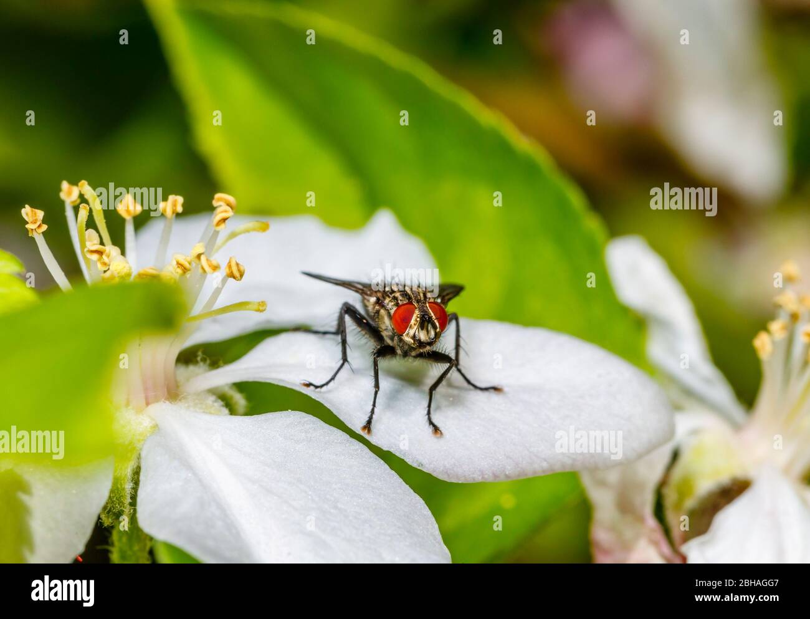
How far from the camera would you say the fly at (399, 331) is? [centimeters] 7.3
Can you tell how far the white petal at (475, 416) is from the camera? [centimeters] 7.2
Tell me if the spot at (257, 433) is farther away than the spot at (257, 37). no
The white flower at (306, 454) — depth? [centimeters] 6.8
Give me the range from the camera to the spot at (369, 324). [centimeters] 7.6
